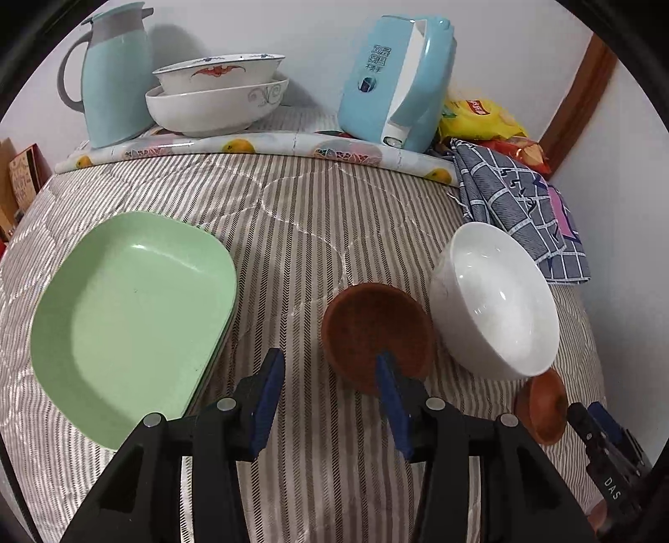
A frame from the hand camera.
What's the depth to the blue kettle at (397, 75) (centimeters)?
It's roughly 21.6 cm from the lens.

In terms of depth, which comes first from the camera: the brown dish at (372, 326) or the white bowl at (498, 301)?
I'd say the brown dish.

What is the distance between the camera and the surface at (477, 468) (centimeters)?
Approximately 13.4 cm.

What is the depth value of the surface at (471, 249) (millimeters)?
Depth: 180 mm.

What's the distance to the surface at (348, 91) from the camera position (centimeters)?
Maybe 27.1 cm.

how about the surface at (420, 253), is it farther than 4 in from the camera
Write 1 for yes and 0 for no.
1

